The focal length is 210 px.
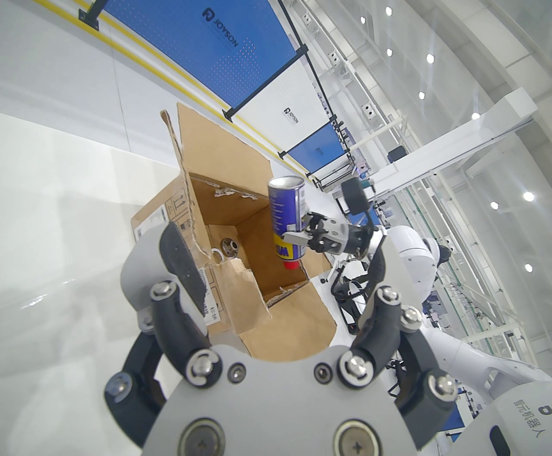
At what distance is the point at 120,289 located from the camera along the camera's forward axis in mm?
310

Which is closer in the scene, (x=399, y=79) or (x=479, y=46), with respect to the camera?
(x=479, y=46)

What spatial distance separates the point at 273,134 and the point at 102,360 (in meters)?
3.376

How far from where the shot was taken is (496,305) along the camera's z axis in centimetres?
595.9

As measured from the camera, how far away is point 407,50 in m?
5.937

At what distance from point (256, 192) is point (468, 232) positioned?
8.595 metres

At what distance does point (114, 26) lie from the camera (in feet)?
4.647

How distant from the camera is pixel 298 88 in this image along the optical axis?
2507 millimetres

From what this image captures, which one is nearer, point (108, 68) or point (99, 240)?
point (99, 240)

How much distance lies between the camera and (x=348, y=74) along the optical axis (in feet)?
21.010

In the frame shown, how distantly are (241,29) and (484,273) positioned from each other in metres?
8.785

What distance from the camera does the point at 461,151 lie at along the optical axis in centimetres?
528.6

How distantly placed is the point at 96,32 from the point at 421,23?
8.566m

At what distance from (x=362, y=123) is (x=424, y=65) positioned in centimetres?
246.4

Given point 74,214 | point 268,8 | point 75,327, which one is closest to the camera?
point 75,327

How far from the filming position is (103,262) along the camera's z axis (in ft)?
1.004

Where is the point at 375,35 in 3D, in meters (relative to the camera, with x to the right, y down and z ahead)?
(3.129, -6.415, 6.379)

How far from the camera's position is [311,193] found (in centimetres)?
460.5

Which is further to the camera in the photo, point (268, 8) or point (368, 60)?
point (368, 60)

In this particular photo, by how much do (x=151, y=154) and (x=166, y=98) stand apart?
0.751 metres

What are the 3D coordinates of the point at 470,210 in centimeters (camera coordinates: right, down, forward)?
(638.7, -60.6, 662.8)

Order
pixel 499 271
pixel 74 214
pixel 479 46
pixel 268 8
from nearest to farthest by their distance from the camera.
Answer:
pixel 74 214 < pixel 268 8 < pixel 479 46 < pixel 499 271

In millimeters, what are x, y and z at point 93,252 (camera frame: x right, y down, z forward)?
(-286, 36, 300)
